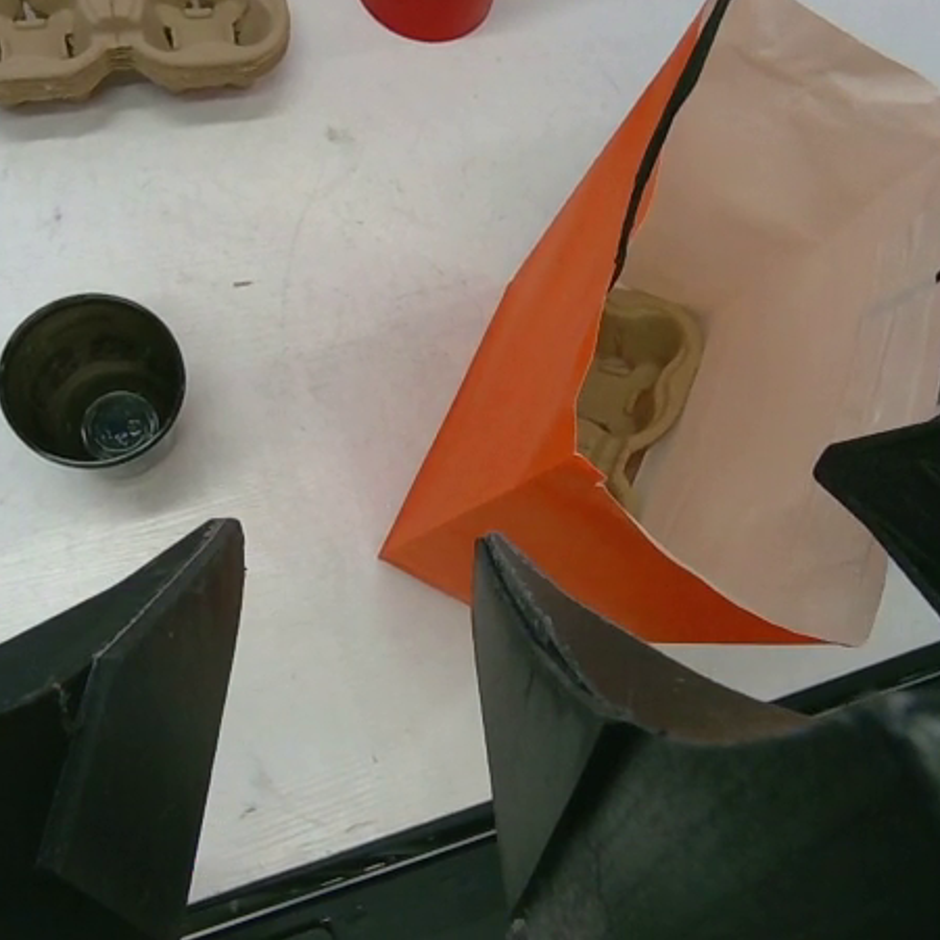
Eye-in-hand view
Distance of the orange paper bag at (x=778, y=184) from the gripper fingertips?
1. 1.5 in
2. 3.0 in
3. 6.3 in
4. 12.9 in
4.
